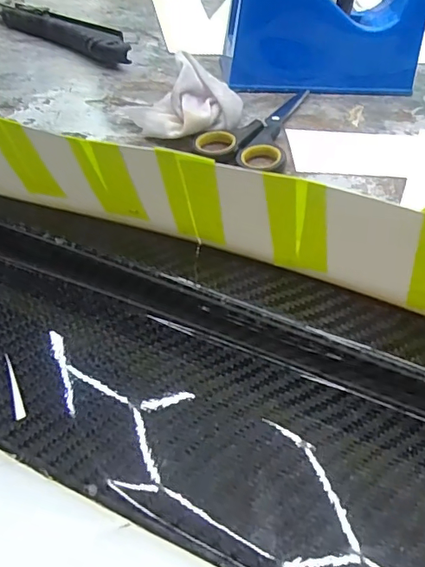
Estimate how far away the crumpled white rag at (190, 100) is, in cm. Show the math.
Opposite edges: (207, 71), (144, 137)
Physical size ≈ 6.1 cm
Size in pixels = √((207 - 144)² + (137 - 71)²) = 91 px
Focal length ≈ 500 px
Depth = focal length × physical size / size in pixels = 500 × 6.1 / 91 = 33.5 cm
